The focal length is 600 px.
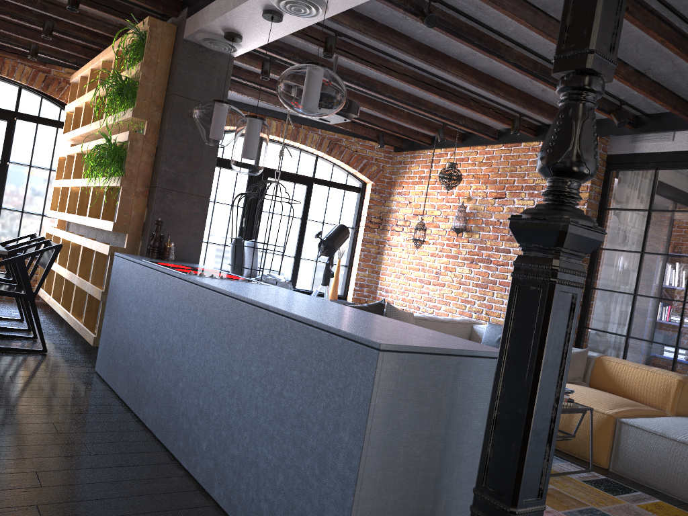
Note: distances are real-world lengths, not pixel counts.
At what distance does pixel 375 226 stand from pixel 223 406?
5.60 meters

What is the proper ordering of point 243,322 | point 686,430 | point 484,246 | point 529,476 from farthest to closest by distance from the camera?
point 484,246, point 686,430, point 243,322, point 529,476

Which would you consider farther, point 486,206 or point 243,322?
point 486,206

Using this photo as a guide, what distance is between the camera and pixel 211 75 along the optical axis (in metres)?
4.38

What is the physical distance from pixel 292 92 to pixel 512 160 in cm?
395

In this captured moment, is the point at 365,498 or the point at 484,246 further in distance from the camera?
the point at 484,246

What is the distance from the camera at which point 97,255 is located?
462cm

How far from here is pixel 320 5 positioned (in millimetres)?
3230

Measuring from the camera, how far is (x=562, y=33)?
66.9 inches

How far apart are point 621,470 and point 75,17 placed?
5.31m

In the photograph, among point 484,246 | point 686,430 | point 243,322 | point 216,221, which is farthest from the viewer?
point 216,221

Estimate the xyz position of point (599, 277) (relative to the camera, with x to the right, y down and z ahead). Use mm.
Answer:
(2368, 148, 5520)

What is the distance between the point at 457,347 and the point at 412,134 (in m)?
5.48

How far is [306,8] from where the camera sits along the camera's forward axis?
332cm

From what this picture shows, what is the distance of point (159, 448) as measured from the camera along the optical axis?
290 cm

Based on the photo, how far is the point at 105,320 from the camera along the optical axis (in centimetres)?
406

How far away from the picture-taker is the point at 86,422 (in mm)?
3093

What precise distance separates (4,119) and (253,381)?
19.2 feet

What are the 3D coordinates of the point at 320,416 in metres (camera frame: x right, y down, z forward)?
(-0.07, 0.49, 1.89)

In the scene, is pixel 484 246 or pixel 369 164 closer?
pixel 484 246

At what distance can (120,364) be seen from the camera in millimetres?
3660

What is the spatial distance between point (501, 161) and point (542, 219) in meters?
5.01

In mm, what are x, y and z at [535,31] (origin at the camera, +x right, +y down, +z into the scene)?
(1153, -1386, 3580)
